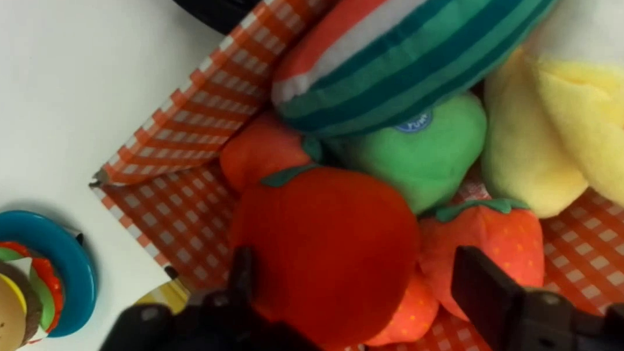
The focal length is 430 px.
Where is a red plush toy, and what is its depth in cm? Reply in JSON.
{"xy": [325, 224], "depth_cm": 14.6}
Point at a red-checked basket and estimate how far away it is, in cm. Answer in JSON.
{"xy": [160, 189], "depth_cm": 18.8}
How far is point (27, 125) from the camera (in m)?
0.283
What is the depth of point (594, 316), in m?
0.119
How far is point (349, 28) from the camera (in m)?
0.141
